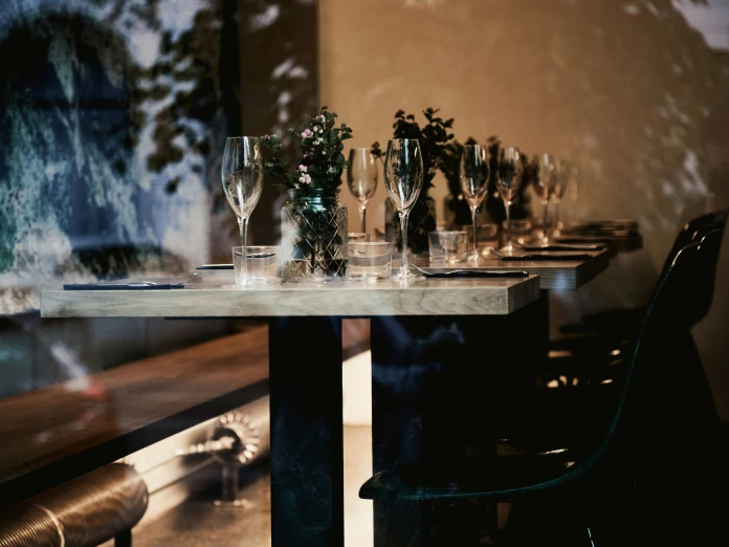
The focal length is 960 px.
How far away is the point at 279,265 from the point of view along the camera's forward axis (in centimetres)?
167

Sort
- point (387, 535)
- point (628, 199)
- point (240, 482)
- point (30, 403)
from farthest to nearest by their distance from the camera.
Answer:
point (628, 199), point (240, 482), point (30, 403), point (387, 535)

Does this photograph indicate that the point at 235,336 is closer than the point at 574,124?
Yes

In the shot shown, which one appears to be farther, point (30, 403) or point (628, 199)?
point (628, 199)

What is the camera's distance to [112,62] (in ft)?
11.1

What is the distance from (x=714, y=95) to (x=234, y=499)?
3162mm

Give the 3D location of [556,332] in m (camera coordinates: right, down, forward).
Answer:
(1.00, 0.31, 5.02)

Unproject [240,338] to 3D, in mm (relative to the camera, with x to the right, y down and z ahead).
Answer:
(-525, 277, 4075)

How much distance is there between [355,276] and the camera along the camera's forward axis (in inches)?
66.1

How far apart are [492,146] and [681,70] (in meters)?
1.77

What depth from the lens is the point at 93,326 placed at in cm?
313

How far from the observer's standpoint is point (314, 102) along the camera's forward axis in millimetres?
5217

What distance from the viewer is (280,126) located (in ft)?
15.9

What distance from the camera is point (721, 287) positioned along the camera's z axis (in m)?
4.84

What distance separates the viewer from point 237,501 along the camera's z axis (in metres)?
3.20

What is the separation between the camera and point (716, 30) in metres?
4.77

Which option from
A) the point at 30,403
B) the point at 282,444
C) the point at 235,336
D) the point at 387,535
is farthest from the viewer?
the point at 235,336

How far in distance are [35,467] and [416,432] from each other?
814 millimetres

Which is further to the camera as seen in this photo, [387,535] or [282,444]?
[387,535]

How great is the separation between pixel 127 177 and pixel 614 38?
2.73 m

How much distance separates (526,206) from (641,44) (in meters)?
1.34

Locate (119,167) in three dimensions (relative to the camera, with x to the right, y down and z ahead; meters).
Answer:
(-0.87, -0.38, 3.43)

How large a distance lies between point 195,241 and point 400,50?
1.91 metres
